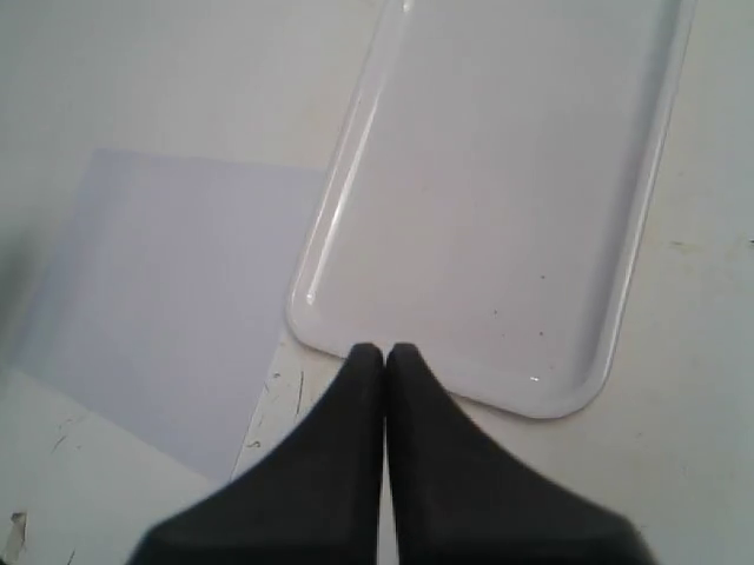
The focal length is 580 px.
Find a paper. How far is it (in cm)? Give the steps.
Location: (153, 324)
Endpoints: (118, 424), (215, 162)
Apparent span = √((215 - 118)² + (424 - 162)²) = 279 px
Physical span ≈ 20.6 cm
Depth = focal length · physical span / apparent span = 580 · 20.6 / 279 = 42.8 cm
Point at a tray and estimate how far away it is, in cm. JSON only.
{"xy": [475, 236], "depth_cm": 32.2}
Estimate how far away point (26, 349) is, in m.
0.499
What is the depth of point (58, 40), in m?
0.660
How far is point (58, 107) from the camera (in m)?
0.608
